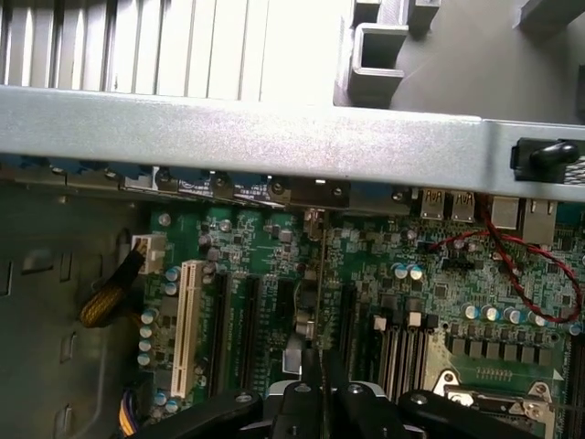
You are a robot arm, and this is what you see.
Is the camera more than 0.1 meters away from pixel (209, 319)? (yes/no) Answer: Yes.
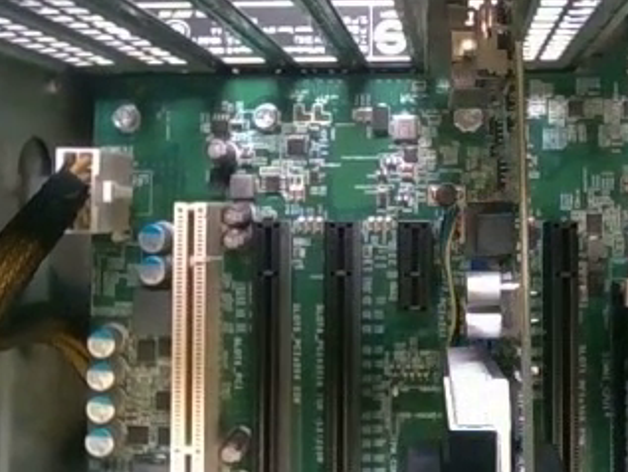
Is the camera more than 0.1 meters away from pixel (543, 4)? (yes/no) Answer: Yes.
